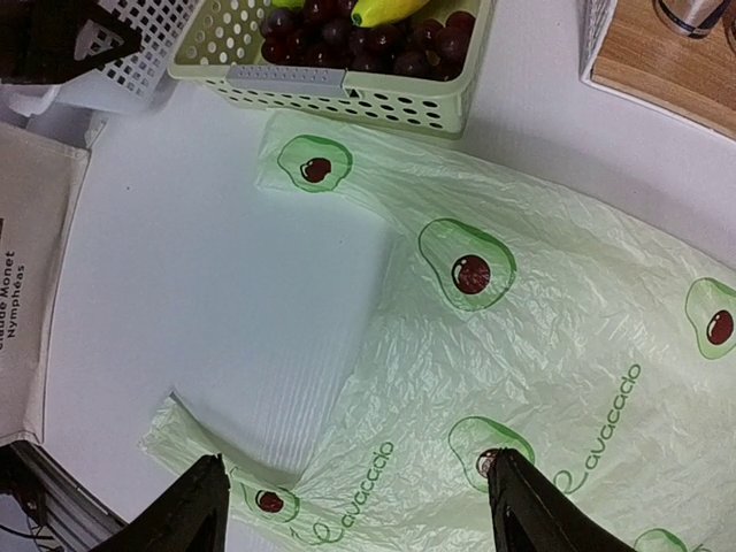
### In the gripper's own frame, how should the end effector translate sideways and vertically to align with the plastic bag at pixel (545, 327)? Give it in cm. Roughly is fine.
right 12, then down 4

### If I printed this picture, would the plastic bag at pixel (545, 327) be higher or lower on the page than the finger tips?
higher

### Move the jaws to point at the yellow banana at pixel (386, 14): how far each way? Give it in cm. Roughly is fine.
right 2, then up 14

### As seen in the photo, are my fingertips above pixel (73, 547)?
yes

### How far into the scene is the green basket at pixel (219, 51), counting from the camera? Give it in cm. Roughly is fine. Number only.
26

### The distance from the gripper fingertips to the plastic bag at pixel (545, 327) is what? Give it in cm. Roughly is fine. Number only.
18

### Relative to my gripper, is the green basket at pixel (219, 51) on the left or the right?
left

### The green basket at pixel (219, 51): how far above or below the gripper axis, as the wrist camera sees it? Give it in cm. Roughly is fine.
up 13

